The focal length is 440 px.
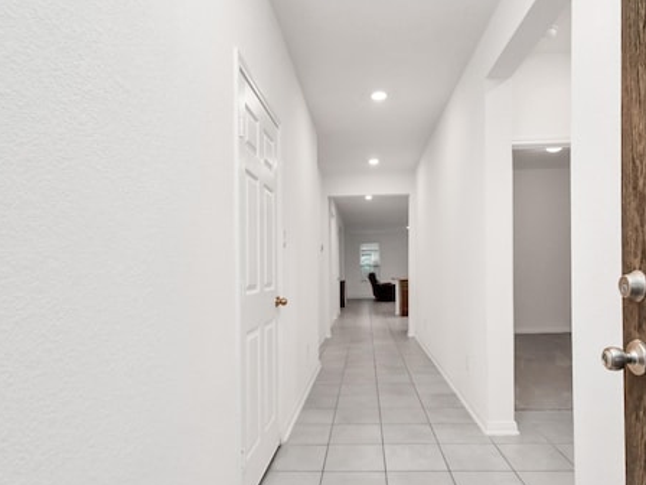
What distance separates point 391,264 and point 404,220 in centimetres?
284

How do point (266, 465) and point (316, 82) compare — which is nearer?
point (266, 465)

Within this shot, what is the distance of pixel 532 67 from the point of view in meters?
3.34

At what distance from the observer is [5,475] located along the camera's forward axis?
2.14 feet

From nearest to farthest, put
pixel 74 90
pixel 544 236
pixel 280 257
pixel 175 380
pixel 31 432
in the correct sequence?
pixel 31 432 < pixel 74 90 < pixel 175 380 < pixel 280 257 < pixel 544 236

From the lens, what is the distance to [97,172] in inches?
35.7

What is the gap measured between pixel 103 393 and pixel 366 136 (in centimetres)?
481

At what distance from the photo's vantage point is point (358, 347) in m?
6.08

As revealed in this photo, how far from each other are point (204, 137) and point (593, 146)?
1367mm

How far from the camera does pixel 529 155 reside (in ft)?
20.0

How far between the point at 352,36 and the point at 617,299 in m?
2.44

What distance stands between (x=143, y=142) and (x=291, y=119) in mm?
2395

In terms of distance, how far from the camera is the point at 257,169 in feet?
7.55

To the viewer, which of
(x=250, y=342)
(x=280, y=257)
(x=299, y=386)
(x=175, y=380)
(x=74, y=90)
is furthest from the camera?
(x=299, y=386)

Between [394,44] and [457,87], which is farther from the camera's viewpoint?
[457,87]

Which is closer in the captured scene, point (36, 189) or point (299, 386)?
point (36, 189)

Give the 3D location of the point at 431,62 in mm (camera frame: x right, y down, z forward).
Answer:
(855, -1390, 3407)

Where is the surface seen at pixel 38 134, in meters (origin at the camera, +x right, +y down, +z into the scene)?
(-0.46, -0.17, 0.75)

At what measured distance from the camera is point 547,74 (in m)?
3.31

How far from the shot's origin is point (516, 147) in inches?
129

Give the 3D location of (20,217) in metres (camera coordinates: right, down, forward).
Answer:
(-0.46, -0.04, 0.70)

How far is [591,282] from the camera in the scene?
59.7 inches

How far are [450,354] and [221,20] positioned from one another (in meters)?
3.37
